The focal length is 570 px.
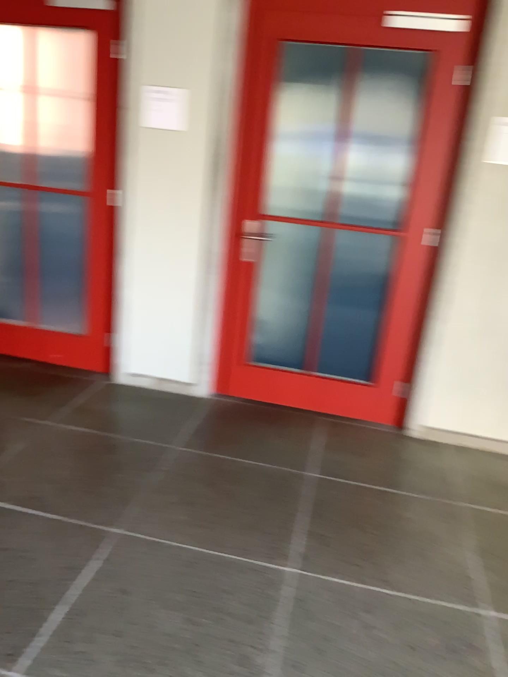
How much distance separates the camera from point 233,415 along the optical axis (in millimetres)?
3258

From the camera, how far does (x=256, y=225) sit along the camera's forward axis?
318cm

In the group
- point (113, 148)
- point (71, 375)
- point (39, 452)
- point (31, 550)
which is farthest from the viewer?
point (71, 375)

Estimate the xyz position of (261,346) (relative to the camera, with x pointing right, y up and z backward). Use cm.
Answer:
(5, -7, -426)

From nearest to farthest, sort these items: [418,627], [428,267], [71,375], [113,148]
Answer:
[418,627]
[428,267]
[113,148]
[71,375]

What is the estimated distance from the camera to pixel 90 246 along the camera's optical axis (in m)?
3.39

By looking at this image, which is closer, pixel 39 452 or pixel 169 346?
pixel 39 452

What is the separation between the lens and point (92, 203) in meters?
3.32

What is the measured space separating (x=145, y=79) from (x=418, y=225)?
1.64 m

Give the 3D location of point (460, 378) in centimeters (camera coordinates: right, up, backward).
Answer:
(112, -23, -309)

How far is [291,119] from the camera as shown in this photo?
376cm

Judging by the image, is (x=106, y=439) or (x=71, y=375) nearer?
(x=106, y=439)

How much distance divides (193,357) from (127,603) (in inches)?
68.0

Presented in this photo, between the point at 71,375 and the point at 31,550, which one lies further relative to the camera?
the point at 71,375

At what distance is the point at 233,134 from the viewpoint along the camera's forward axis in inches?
119

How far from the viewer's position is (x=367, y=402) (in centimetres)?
331

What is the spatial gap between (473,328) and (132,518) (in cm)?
196

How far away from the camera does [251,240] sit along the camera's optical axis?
3.20m

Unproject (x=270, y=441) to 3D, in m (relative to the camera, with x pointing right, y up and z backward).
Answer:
(0.08, -0.55, -2.99)

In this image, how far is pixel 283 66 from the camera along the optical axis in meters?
3.43

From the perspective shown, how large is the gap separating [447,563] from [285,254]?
2.42 m

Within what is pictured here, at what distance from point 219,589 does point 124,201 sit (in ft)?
7.23

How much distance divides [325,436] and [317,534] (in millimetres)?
878
